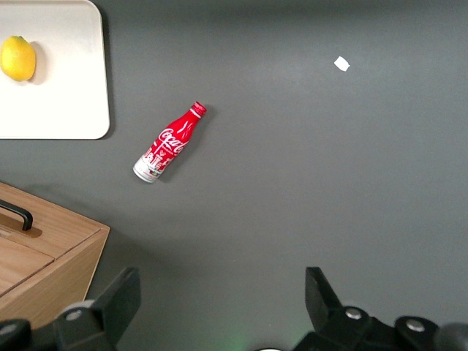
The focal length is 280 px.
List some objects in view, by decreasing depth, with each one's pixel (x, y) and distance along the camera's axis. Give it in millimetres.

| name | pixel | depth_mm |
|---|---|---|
| white tray | [66, 97] | 578 |
| small white paper piece | [340, 62] | 555 |
| red Coca-Cola bottle | [174, 138] | 538 |
| yellow lemon | [17, 57] | 522 |
| wooden cabinet | [48, 267] | 429 |

